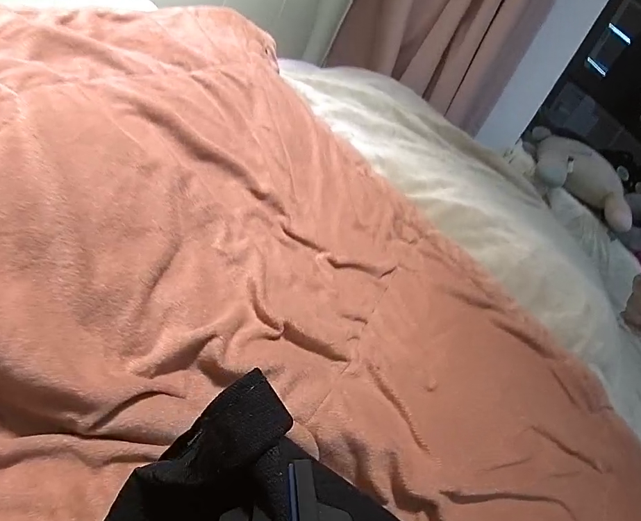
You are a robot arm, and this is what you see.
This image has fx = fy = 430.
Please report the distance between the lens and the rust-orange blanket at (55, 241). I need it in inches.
Approx. 7.8in
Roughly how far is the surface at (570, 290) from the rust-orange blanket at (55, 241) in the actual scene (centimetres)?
Approx. 65.9cm
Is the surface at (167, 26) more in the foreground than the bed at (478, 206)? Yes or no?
Yes
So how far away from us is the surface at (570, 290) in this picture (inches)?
Approx. 23.0in
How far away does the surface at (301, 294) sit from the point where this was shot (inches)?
Approx. 13.0in
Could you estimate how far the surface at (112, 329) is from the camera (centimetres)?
Approx. 21.2cm
